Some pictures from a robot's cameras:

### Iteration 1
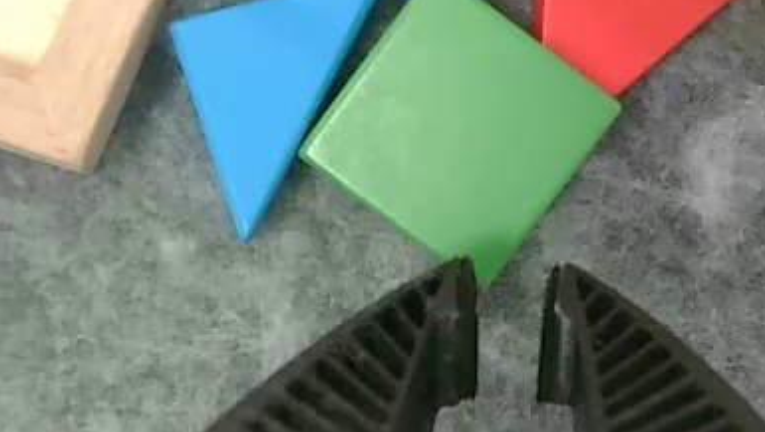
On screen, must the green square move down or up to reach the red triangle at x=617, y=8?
up

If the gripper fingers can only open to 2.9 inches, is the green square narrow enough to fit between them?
yes

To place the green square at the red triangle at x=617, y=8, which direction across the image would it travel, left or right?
right

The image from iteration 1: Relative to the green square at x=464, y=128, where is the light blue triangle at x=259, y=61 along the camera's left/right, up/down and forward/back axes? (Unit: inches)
1.2 inches left; 0.4 inches up; 0.0 inches back


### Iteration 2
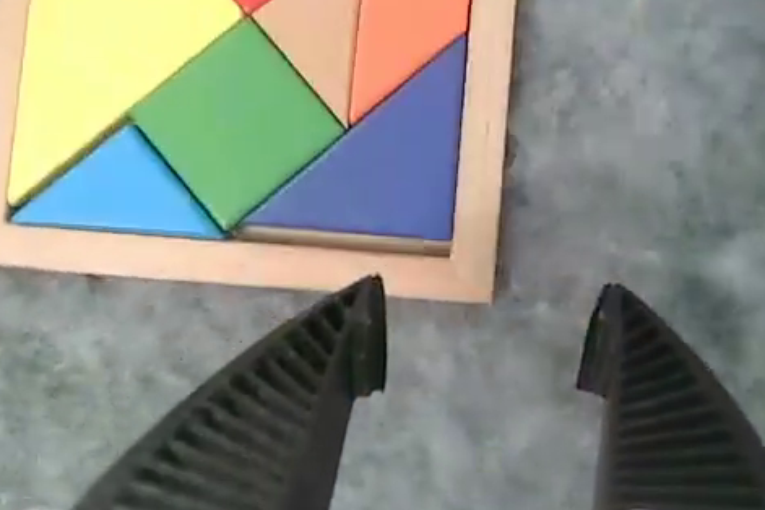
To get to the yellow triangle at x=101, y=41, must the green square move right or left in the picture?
left

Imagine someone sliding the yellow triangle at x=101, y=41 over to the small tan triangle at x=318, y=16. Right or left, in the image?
right

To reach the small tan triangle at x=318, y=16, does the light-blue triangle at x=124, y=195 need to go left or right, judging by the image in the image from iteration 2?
right

